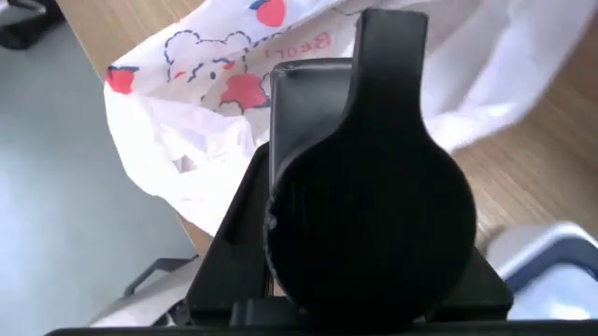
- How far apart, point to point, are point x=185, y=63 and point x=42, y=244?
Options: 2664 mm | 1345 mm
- 1345 mm
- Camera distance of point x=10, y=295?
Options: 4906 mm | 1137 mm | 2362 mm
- 1137 mm
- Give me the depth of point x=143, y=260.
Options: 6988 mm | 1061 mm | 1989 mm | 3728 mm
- 1061 mm
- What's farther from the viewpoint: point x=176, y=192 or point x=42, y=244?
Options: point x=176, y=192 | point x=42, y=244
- point x=42, y=244
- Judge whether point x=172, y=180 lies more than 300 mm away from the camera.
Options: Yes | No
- No
